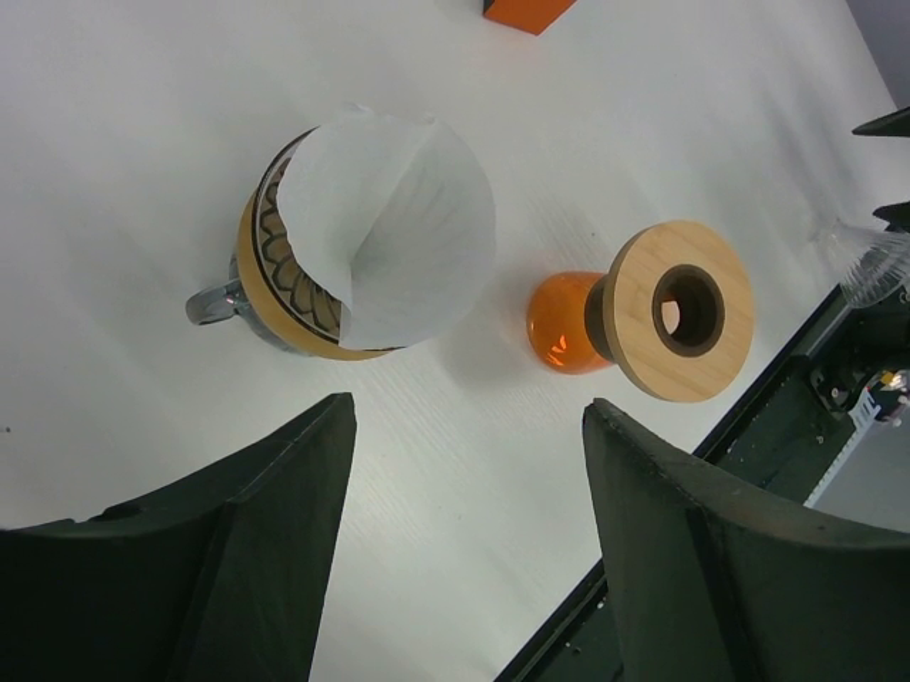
**Question:** How far away is the mug from the hand's fingertips? Answer in inches. No need to be exact. Number only.
**Answer:** 5

